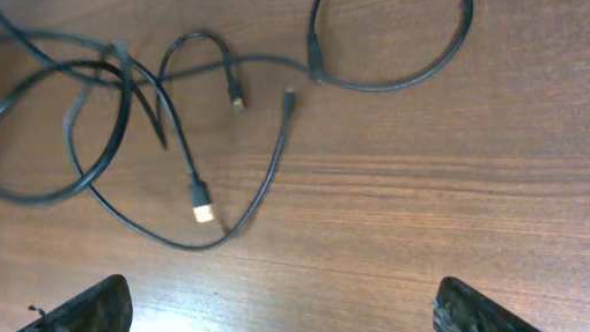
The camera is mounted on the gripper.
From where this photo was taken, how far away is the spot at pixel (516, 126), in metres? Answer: about 0.290 metres
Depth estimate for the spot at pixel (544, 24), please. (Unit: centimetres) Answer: about 29.0 centimetres
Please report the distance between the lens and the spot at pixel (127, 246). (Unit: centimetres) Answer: about 46.0 centimetres
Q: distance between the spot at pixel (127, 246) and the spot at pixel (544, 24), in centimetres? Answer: about 48.1 centimetres
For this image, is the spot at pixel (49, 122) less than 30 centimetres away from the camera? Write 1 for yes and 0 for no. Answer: 0
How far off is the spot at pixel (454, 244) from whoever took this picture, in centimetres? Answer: about 30.1 centimetres
